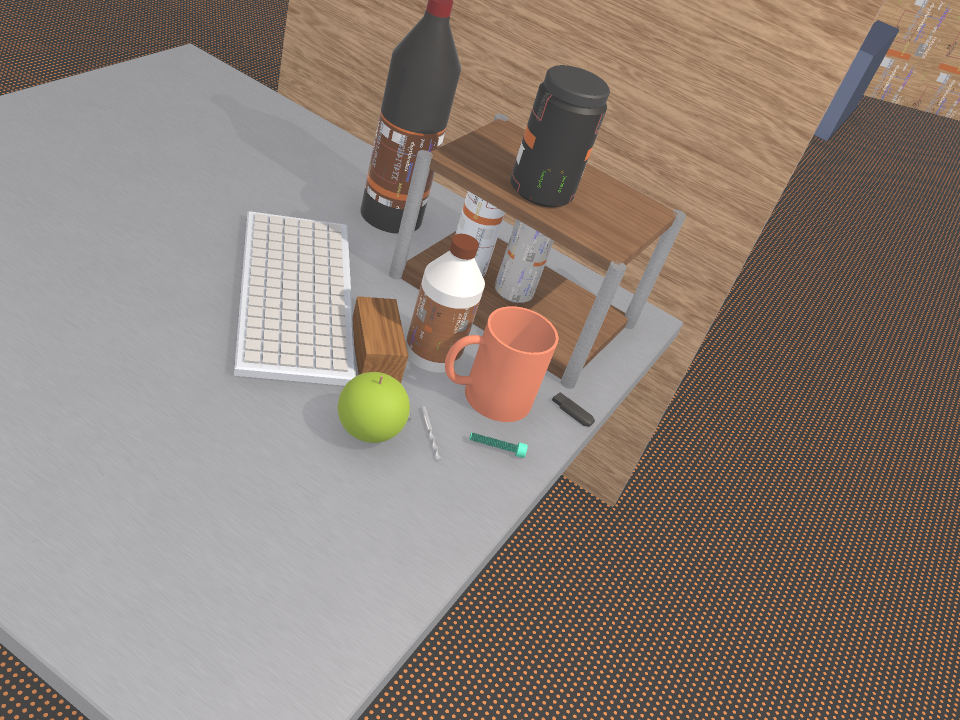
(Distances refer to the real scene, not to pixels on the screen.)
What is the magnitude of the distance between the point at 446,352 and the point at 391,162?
0.297 m

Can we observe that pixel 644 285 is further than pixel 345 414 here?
Yes

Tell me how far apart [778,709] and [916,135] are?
311.1 centimetres

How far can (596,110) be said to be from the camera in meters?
1.009

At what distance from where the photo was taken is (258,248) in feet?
3.796

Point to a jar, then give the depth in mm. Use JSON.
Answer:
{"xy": [559, 135], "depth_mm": 1016}

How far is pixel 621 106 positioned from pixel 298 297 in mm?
662

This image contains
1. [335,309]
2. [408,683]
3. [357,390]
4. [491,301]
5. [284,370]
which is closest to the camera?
[357,390]

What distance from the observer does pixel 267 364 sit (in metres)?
1.010

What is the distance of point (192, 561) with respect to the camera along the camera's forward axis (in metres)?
0.822

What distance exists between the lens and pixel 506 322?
1.060m

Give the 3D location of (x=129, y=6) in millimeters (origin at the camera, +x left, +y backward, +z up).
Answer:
(1119, -2990, 1129)

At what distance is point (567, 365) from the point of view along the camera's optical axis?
112.0 centimetres

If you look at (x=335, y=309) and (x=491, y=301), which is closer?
(x=335, y=309)

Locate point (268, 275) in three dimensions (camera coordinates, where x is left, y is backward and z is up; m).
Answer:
(0.253, -1.119, 0.101)

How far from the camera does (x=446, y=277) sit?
101.8 cm

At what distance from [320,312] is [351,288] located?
8.8 cm

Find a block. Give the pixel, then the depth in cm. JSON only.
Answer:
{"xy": [379, 337], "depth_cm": 104.4}

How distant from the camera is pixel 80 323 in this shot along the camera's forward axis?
1.004 meters
